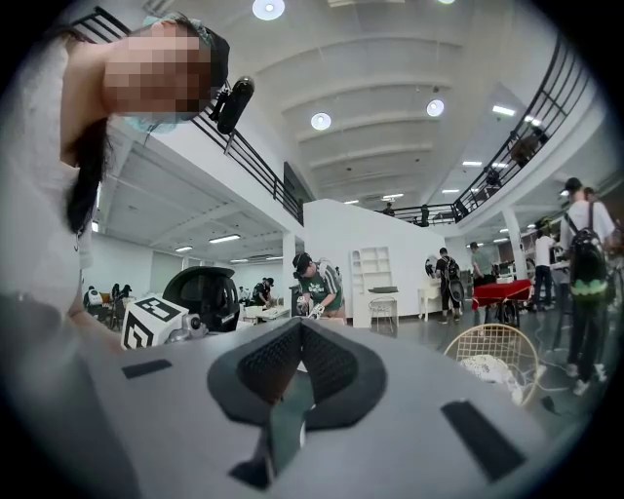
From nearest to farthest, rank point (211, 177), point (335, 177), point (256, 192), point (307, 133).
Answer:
1. point (211, 177)
2. point (256, 192)
3. point (307, 133)
4. point (335, 177)

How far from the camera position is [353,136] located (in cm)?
392.3

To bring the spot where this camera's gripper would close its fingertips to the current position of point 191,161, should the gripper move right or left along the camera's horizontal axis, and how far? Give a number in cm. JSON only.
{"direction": "left", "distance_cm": 128.9}

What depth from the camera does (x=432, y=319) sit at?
94.57 inches

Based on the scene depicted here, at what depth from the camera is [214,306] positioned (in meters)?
0.387

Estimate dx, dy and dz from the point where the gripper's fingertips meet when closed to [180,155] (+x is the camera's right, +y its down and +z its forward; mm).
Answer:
(-1349, -1076, 1053)

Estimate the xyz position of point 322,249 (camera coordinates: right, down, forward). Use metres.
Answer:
(0.450, 0.038, 3.722)

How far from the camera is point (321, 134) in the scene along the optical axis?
12.837ft

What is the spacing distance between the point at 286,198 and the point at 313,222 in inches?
38.47

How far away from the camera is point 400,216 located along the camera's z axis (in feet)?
15.633

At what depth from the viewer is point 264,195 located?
2.589 metres

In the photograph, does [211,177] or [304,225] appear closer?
[211,177]

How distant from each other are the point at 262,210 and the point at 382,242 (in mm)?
2801

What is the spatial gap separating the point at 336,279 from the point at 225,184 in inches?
75.79

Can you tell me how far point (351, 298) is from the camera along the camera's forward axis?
10.652ft

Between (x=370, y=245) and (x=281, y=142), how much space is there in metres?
3.597

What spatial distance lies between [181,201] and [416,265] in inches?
200.22

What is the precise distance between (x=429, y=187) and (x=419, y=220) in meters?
1.744

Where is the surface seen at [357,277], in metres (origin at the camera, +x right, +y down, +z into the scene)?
(1.237, 0.676, 3.297)

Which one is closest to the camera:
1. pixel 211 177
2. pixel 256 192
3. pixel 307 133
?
pixel 211 177

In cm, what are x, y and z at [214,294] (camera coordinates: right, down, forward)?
(-27.8, 14.3, 40.0)

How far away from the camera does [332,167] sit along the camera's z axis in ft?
16.459

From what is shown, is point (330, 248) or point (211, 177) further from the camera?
point (330, 248)

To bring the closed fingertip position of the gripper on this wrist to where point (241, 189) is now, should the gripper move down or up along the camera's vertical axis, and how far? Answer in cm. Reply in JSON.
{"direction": "up", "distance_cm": 94.8}

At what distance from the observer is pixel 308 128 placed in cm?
374.8

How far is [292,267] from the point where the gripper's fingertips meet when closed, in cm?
313.4

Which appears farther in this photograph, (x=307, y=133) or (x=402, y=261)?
(x=307, y=133)
